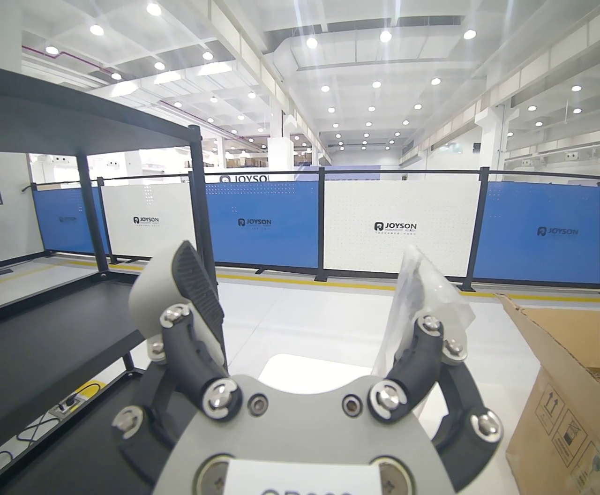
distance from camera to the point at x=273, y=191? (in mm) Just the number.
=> 2338
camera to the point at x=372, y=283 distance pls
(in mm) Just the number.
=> 2391
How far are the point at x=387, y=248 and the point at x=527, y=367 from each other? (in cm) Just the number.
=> 135.2
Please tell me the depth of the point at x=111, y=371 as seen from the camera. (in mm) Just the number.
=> 1147
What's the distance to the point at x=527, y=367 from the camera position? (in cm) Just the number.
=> 117.3
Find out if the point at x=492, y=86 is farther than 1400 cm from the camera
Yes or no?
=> No.
